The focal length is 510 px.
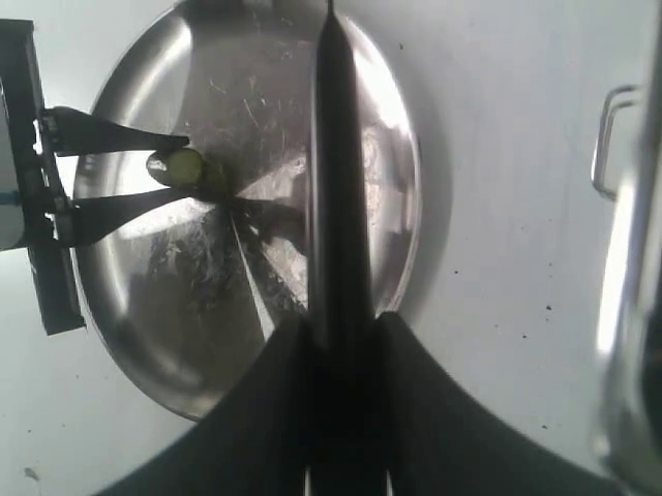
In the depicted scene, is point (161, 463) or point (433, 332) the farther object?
point (433, 332)

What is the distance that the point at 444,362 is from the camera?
245 millimetres

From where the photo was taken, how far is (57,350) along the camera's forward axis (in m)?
0.388

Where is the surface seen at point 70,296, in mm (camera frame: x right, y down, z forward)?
(-132, 36, 262)

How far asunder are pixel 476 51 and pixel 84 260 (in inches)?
11.55

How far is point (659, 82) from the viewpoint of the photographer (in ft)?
0.690

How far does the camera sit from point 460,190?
0.808ft

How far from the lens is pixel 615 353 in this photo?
212mm

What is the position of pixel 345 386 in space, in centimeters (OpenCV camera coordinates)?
(0.3, 3.1, 9.9)

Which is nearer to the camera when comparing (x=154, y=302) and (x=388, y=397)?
(x=388, y=397)

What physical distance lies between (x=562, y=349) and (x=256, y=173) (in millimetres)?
187

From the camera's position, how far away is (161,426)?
13.05 inches

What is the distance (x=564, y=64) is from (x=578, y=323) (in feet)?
0.373

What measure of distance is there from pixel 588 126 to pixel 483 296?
8.7 centimetres

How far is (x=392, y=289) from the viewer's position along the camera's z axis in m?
0.257

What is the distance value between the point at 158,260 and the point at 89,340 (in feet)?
0.297

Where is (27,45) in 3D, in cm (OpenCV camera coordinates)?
(-14.3, -8.5, 24.3)

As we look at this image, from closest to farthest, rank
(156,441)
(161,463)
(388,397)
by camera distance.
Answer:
(161,463) < (388,397) < (156,441)

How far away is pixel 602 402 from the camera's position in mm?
213

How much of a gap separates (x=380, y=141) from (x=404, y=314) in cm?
9.0

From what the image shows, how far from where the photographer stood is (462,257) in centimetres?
24.4

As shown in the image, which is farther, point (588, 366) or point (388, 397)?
point (588, 366)

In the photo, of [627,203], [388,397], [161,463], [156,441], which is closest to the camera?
[161,463]
